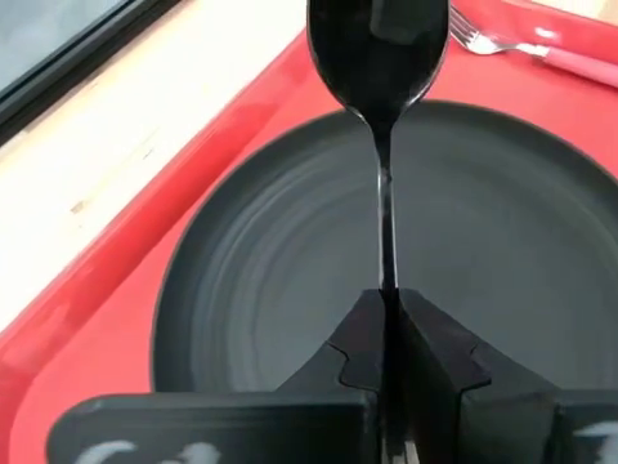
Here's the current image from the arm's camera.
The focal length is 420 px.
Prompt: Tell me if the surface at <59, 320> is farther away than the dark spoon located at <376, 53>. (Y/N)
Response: Y

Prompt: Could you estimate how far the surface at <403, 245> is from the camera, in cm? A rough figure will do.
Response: I'd say 24 centimetres.

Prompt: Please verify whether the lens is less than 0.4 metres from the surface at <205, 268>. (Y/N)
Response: Y

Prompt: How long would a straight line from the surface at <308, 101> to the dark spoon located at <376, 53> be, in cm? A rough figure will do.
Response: Roughly 21 centimetres in a straight line.

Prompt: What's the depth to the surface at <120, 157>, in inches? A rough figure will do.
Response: 12 inches, roughly.

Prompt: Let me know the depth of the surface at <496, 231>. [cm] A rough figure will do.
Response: It's about 23 centimetres away.

